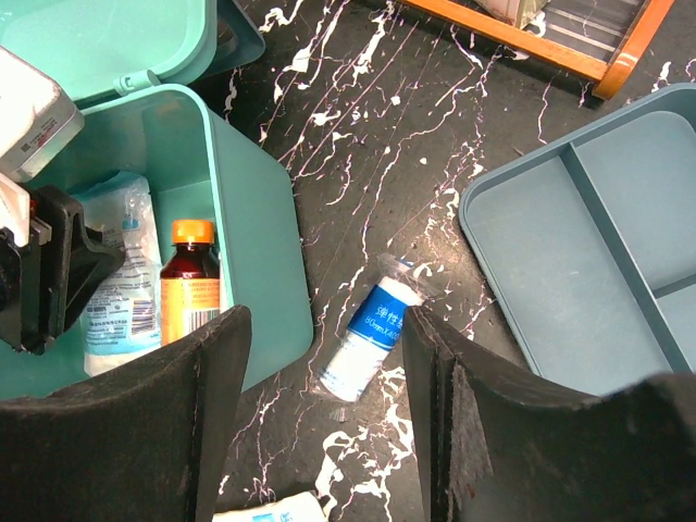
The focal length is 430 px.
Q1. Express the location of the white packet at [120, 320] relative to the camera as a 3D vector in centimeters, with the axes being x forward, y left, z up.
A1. [31.5, 16.9, -4.1]

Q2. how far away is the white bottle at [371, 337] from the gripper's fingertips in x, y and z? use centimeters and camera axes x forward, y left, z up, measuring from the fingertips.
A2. [12.1, -2.2, -2.9]

